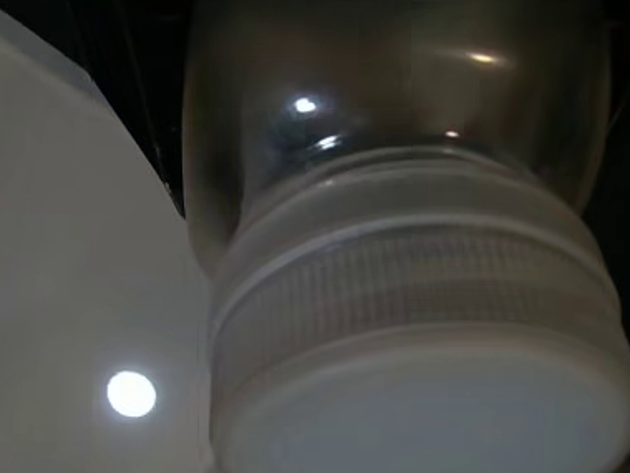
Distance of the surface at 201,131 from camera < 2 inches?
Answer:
No
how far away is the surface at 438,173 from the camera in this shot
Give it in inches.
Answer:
I'd say 2.5 inches.
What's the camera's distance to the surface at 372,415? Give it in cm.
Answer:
That's 6.0 centimetres.
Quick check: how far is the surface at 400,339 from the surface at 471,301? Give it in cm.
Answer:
That's roughly 0.7 centimetres.
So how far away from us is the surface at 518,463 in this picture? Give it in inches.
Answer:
About 2.7 inches.
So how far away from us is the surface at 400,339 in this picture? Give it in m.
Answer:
Roughly 0.055 metres.
